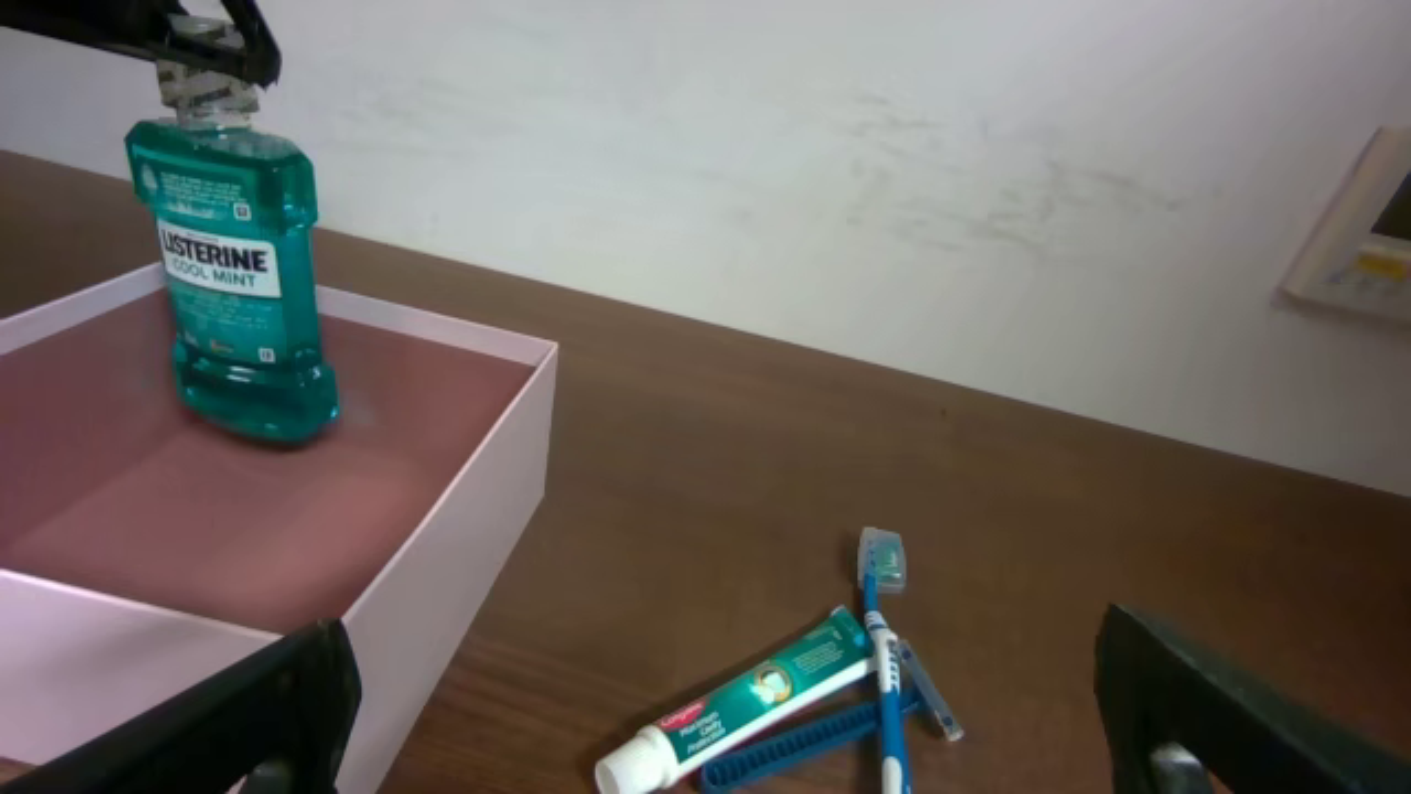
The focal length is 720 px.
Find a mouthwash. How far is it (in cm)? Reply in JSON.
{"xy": [223, 177], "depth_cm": 27.7}
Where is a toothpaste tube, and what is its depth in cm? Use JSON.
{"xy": [821, 662], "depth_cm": 30.6}
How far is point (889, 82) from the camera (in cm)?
53.0
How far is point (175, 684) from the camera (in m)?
0.185
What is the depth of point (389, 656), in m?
0.217
